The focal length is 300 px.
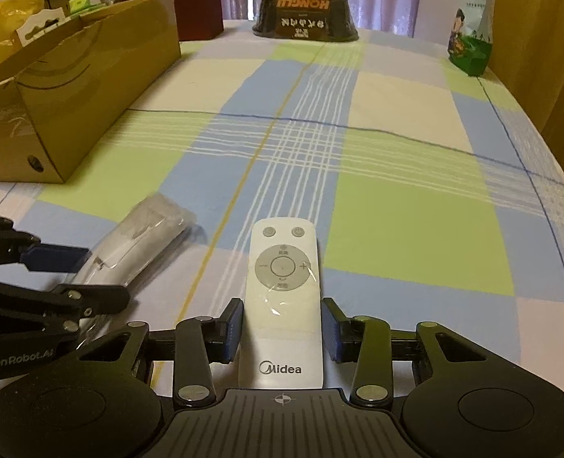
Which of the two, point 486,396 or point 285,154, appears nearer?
point 486,396

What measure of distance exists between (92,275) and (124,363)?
13.0 centimetres

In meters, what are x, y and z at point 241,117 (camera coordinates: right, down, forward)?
(-0.044, -0.121, 0.313)

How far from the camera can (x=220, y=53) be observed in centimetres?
45.2

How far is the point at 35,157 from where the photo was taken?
0.737 ft

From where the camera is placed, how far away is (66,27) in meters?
0.351

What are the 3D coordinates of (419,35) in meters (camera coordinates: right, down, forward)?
(0.620, -0.879, 1.070)

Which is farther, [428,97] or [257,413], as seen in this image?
[428,97]

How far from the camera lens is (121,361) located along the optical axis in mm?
63

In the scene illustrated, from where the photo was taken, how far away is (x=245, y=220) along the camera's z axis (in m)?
0.220

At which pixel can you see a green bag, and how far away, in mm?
[472, 29], 366 mm

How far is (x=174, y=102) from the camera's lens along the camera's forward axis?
1.128 feet

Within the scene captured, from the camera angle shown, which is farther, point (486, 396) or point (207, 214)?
point (207, 214)

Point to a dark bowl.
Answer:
[306, 17]

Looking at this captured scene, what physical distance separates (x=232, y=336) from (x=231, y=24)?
2.345ft

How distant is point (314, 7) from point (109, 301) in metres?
0.562

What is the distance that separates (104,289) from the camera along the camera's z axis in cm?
14.6

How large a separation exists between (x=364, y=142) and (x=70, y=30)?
554mm

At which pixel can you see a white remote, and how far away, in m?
[283,289], 0.146 m

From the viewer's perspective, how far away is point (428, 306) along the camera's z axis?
0.173 m

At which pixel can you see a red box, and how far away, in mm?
[198,5], 451 mm
